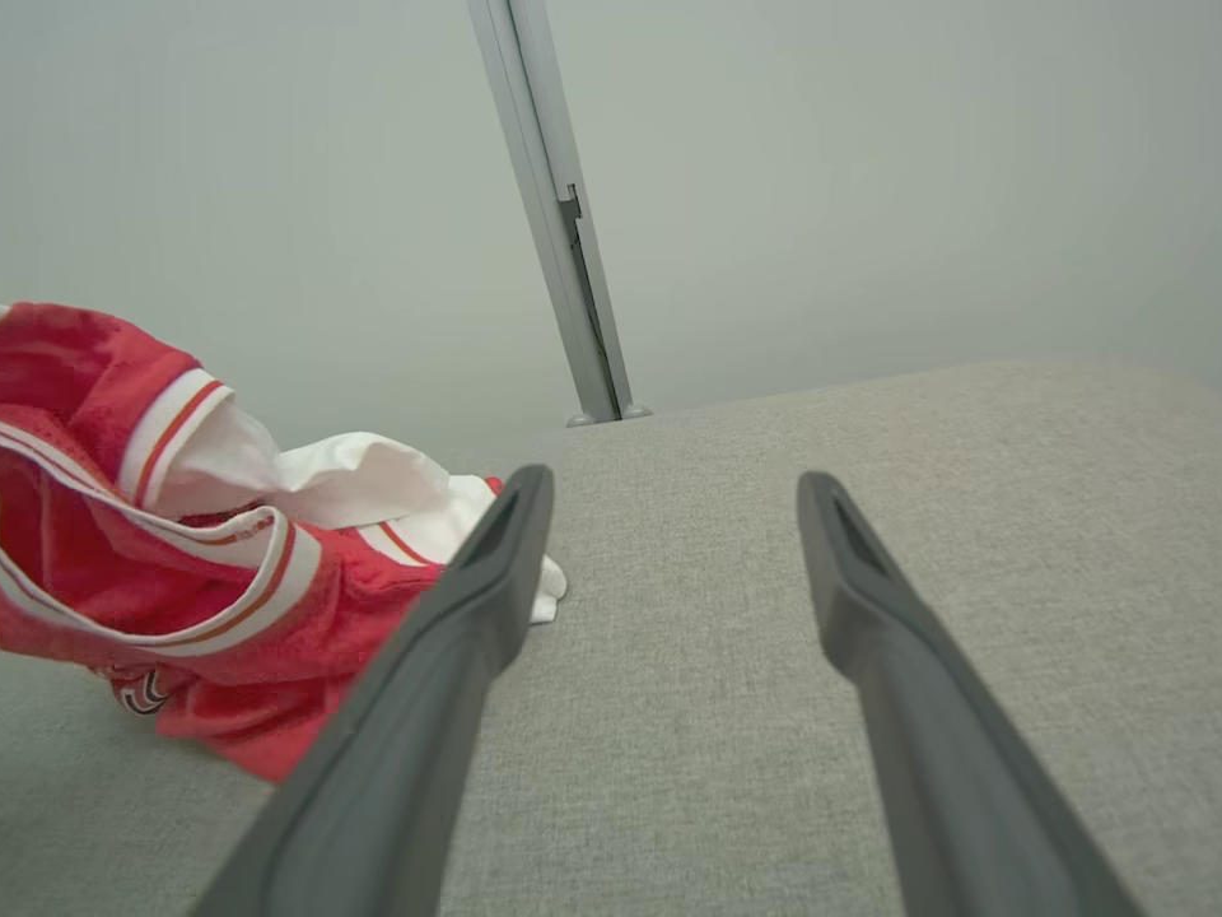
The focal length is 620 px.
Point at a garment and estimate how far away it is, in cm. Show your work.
Location: (211, 562)
Edge pixels: (87, 665), (213, 379)
Size in pixels = sqrt((213 - 87)**2 + (665 - 379)**2) = 313 px
Physical size ~ 10.4 cm
Distance = focal length * physical size / size in pixels = 620 * 10.4 / 313 = 20.6 cm
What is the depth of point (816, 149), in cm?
61.7
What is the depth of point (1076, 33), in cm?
55.9
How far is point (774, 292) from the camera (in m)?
0.69
